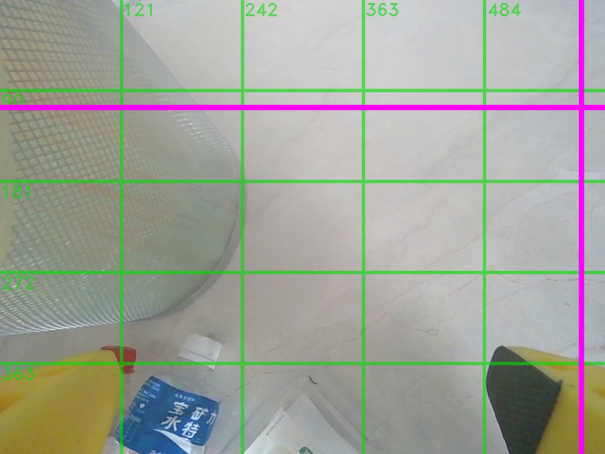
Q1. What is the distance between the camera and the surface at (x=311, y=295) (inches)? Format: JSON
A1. {"estimate_in": 12.3}

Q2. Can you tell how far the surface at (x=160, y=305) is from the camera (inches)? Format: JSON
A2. {"estimate_in": 11.6}

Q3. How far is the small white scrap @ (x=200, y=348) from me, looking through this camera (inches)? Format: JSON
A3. {"estimate_in": 11.8}

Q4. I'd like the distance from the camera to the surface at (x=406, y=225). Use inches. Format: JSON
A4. {"estimate_in": 12.0}

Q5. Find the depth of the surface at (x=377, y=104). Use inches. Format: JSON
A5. {"estimate_in": 13.2}

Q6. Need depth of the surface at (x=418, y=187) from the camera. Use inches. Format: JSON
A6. {"estimate_in": 12.2}

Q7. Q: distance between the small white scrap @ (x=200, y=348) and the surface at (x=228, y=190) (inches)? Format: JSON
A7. {"estimate_in": 5.2}

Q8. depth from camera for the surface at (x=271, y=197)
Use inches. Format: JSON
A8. {"estimate_in": 13.5}

